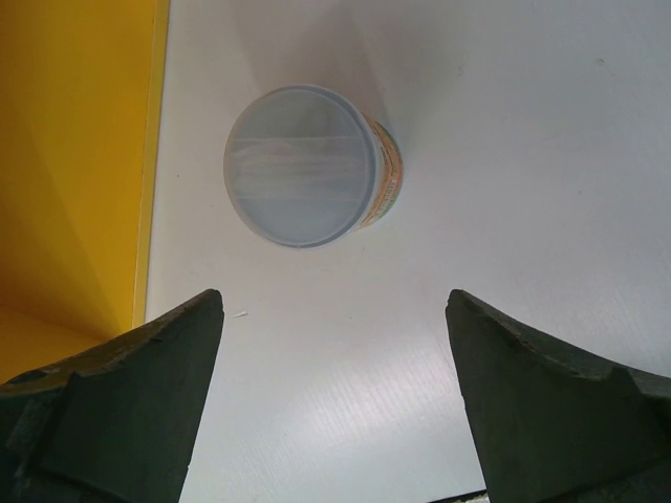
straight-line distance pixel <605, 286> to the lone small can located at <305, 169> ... 18.3 cm.
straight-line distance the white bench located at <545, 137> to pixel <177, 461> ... 23.4 cm.
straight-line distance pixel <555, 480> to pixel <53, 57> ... 39.9 cm.
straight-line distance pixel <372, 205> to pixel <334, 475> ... 22.2 cm.
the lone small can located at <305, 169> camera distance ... 18.5 cm.
